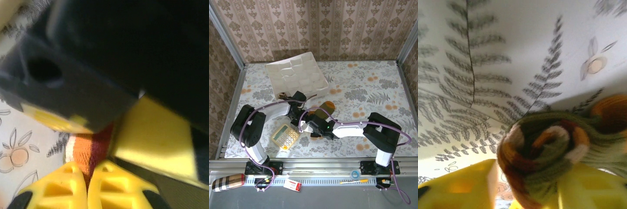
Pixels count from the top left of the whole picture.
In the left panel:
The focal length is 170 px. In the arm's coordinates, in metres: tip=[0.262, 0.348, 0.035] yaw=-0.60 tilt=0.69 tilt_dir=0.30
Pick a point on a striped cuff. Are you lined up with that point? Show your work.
Striped cuff: pixel (90, 150)
Where the gripper would land, going straight down: (70, 160)
Offset right in the picture ≈ -0.003 m
Offset up in the picture ≈ 0.013 m
Picture right, in the arm's axes = (cos(yaw), sin(yaw)) = (cos(-0.60), sin(-0.60)) = (0.825, -0.565)
Picture up, in the arm's axes = (-sin(yaw), cos(yaw)) = (0.565, 0.825)
Move = offset right · picture right + offset up · picture up = -0.003 · (0.825, -0.565) + 0.013 · (0.565, 0.825) = (0.005, 0.012) m
Goal = tip + move = (0.262, 0.348) + (0.005, 0.012) = (0.267, 0.360) m
Length of the move = √(0.005² + 0.012²) = 0.013 m
Lined up (within 0.02 m)? 0.013 < 0.02, so yes
